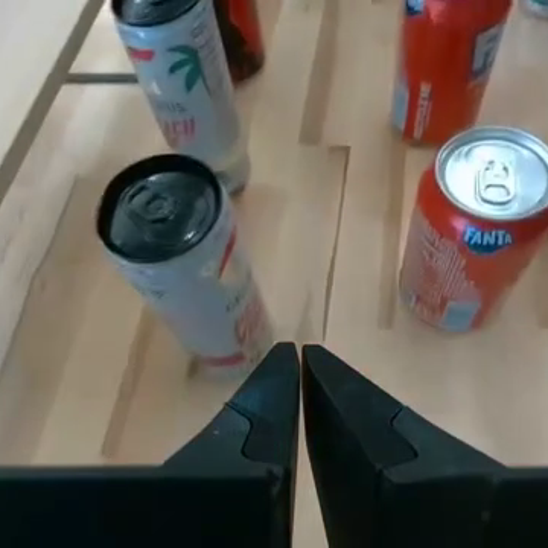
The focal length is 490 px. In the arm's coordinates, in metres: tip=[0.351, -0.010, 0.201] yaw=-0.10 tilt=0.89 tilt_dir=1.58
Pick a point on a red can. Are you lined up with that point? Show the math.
Red can: pixel (451, 28)
Going straight down, the gripper lands at: (320, 490)
Error right in the image: about 0.098 m
Error up in the image: about 0.242 m
Image right, in the arm's axes = (cos(yaw), sin(yaw)) = (cos(-0.10), sin(-0.10)) = (0.995, -0.100)
Image up, in the arm's axes = (-sin(yaw), cos(yaw)) = (0.100, 0.995)
Move = error right * image right + error up * image up = 0.098 * (0.995, -0.100) + 0.242 * (0.100, 0.995) = (0.122, 0.231) m
New position = tip + move = (0.351, -0.010) + (0.122, 0.231) = (0.473, 0.221) m
Length of the move = sqrt(0.122^2 + 0.231^2) = 0.261 m
Lined up (within 0.02 m)? 0.261 >= 0.02, so no
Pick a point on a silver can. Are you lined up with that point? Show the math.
Silver can: pixel (166, 29)
Going straight down, the gripper lands at: (320, 490)
Error right in the image: about -0.064 m
Error up in the image: about 0.211 m
Image right, in the arm's axes = (cos(yaw), sin(yaw)) = (cos(-0.10), sin(-0.10)) = (0.995, -0.100)
Image up, in the arm's axes = (-sin(yaw), cos(yaw)) = (0.100, 0.995)
Move = error right * image right + error up * image up = -0.064 * (0.995, -0.100) + 0.211 * (0.100, 0.995) = (-0.043, 0.216) m
New position = tip + move = (0.351, -0.010) + (-0.043, 0.216) = (0.308, 0.206) m
Length of the move = sqrt((-0.043)^2 + 0.216^2) = 0.220 m
Lined up (within 0.02 m)? 0.220 >= 0.02, so no
